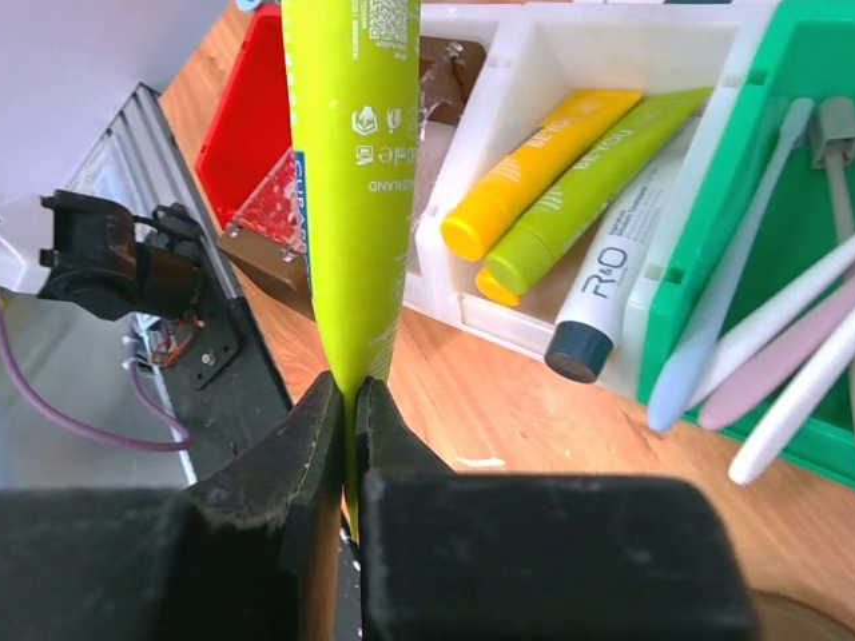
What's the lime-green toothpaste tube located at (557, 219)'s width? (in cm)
2.7cm

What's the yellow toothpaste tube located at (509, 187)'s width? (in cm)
2.8cm

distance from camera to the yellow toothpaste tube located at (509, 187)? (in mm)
299mm

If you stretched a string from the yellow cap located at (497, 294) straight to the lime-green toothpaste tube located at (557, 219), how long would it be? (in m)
0.057m

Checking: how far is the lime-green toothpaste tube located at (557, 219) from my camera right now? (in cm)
28.8cm

